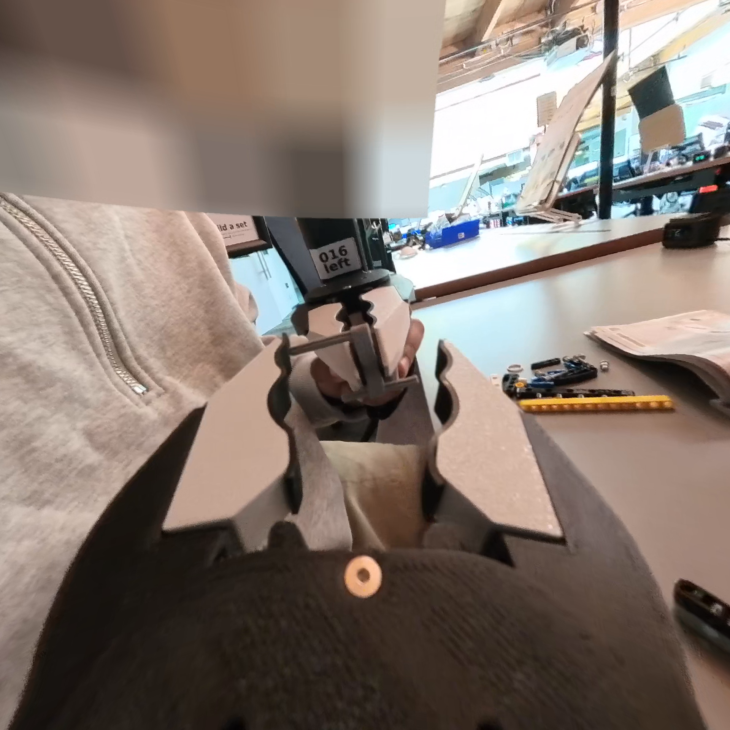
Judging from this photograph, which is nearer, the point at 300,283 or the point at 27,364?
the point at 27,364

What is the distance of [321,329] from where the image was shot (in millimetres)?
182

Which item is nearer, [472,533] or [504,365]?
[472,533]

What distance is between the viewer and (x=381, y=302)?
0.626ft

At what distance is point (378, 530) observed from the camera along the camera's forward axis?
0.913 feet

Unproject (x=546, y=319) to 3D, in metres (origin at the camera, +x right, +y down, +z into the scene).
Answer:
(0.269, -0.067, 0.454)

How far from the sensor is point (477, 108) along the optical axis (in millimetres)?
4945

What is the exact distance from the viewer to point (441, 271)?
37.55 inches

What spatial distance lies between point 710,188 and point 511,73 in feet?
16.148

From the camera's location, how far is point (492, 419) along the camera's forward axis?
8.6 cm

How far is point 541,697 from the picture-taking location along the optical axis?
0.127 feet

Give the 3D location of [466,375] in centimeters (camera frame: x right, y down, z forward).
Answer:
(3.5, 0.4, 10.5)

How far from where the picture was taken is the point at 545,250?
2.676 feet

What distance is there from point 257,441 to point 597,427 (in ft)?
0.849

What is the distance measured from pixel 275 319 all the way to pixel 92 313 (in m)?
4.819

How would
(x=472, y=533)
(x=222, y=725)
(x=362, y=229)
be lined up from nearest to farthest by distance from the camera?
(x=222, y=725) < (x=472, y=533) < (x=362, y=229)

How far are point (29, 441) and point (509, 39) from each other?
737.4 cm
